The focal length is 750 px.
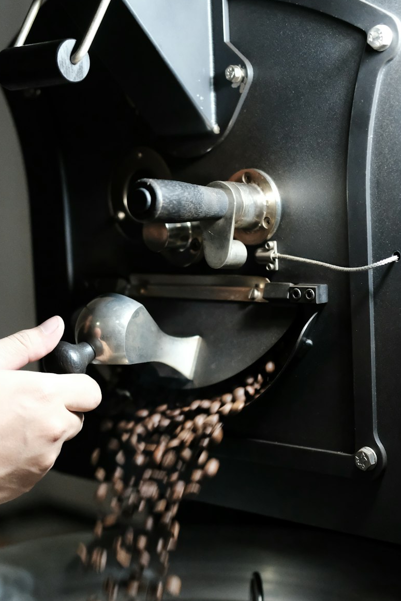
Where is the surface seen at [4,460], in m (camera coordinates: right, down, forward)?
(-0.19, 0.15, 0.72)

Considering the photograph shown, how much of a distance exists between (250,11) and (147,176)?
0.80ft

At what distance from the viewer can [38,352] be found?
29.8 inches

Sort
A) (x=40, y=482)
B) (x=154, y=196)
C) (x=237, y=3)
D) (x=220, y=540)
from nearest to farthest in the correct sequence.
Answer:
(x=154, y=196)
(x=237, y=3)
(x=220, y=540)
(x=40, y=482)

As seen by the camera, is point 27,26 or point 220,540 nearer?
point 27,26

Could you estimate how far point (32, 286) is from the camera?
4.07 feet

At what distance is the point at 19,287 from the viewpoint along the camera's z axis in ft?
4.18

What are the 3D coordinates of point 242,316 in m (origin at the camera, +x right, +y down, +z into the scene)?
(0.05, 0.02, 0.91)

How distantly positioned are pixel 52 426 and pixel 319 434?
315mm

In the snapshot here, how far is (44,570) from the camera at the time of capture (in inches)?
42.5

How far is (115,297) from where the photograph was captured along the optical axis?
849 mm

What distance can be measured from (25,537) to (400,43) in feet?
3.35

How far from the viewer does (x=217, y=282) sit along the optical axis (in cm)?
94

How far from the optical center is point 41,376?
2.40ft

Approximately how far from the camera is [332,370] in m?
0.85

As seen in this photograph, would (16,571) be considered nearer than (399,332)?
No

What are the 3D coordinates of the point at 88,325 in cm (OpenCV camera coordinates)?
(-12, 3, 83)

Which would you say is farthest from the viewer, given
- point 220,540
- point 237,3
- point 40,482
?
point 40,482

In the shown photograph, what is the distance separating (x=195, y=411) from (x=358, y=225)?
320 mm

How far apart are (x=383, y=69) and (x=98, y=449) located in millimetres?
649

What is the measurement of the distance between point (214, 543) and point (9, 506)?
0.41m

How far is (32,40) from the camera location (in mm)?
1062

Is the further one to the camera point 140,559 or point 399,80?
point 140,559
